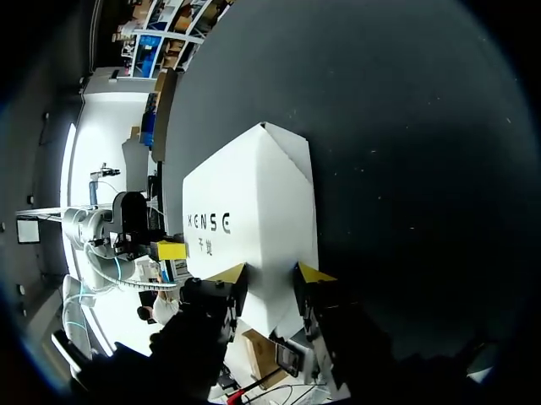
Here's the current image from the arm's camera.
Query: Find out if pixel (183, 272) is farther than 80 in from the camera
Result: no
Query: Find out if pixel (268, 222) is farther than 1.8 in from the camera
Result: yes
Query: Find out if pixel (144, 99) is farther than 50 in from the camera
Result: yes
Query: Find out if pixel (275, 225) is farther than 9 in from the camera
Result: no
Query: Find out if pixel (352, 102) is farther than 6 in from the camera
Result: no
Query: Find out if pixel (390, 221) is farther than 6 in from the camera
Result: no
